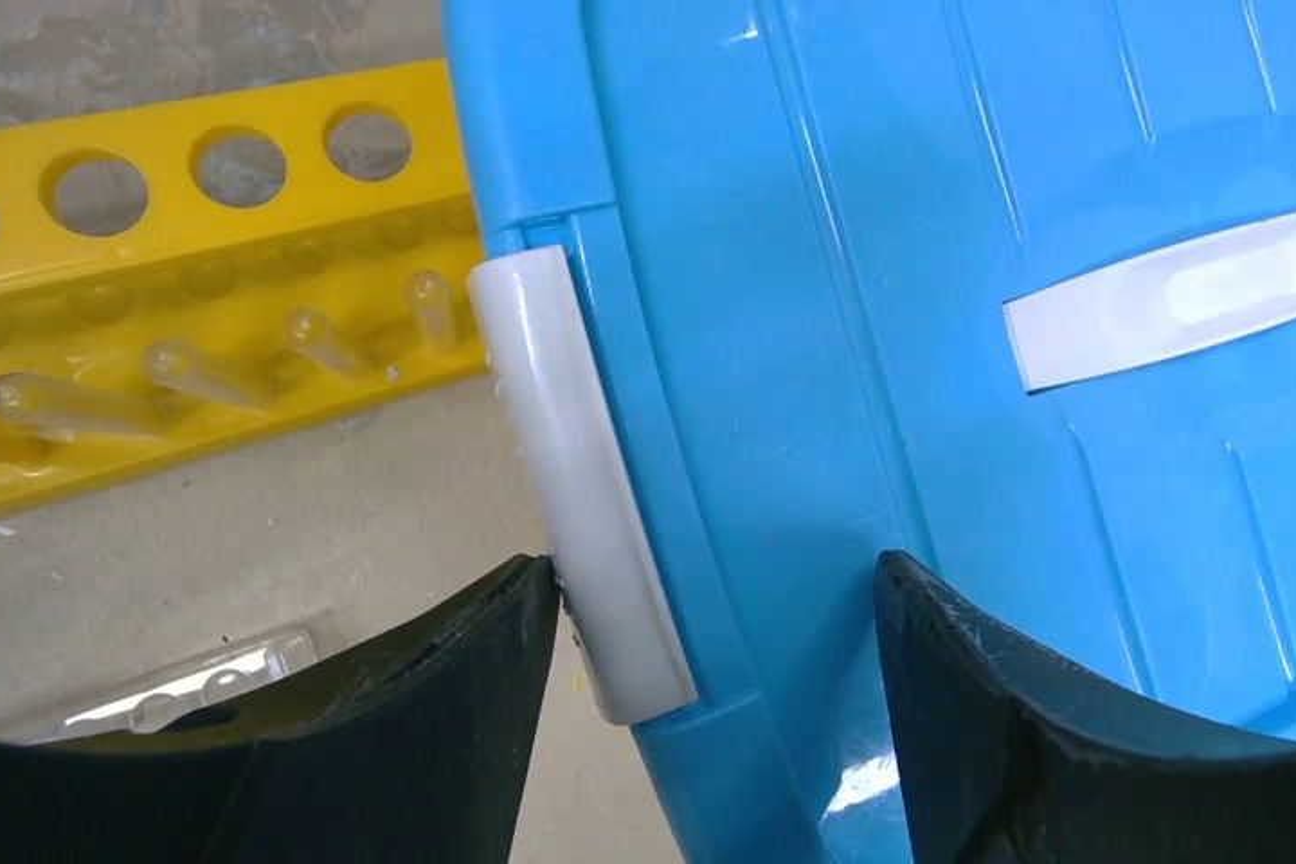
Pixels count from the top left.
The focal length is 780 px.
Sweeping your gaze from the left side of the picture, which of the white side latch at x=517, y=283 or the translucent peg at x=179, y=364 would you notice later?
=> The white side latch.
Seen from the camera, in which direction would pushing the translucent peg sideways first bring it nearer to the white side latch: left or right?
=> Right.
